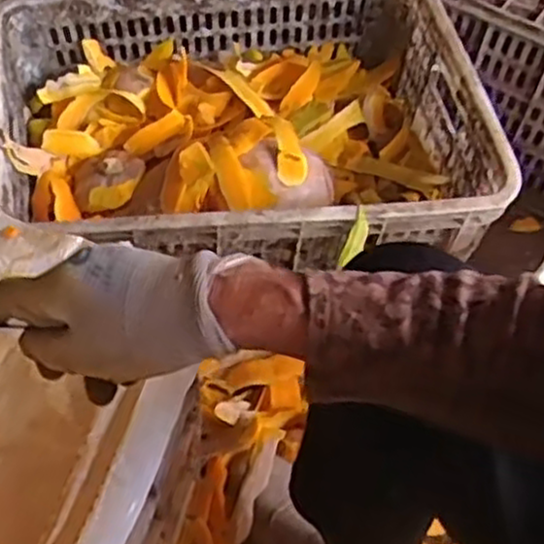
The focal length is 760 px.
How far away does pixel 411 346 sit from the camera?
402mm

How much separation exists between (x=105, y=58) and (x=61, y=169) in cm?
17.0

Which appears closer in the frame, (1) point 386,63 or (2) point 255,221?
(2) point 255,221

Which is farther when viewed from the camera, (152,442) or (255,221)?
(255,221)

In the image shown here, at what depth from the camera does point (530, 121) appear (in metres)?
1.02

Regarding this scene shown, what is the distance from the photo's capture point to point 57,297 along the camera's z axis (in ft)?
1.32

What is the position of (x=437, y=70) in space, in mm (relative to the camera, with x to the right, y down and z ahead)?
(195, -240, 899)

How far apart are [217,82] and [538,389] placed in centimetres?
66.1

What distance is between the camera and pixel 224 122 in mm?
938

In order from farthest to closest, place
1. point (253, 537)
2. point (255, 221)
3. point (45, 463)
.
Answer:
point (253, 537)
point (255, 221)
point (45, 463)

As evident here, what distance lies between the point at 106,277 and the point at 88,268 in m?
0.01

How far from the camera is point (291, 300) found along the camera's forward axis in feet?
1.29

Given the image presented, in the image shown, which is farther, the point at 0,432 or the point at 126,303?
the point at 0,432

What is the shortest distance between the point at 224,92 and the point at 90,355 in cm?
59.9

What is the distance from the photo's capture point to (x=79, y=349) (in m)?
0.40

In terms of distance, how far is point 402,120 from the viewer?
102.3 centimetres

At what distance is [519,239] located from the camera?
115.5 centimetres

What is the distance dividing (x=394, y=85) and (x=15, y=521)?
0.77 metres

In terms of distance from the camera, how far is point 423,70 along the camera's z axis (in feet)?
3.12

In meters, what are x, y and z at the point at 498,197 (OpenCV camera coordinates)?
(0.217, -0.074, 0.749)

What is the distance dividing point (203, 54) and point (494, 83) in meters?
0.38

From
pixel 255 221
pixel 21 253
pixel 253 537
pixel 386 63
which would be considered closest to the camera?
pixel 21 253

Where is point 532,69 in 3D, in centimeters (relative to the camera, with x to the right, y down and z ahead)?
(32.9, -25.9, 97.4)
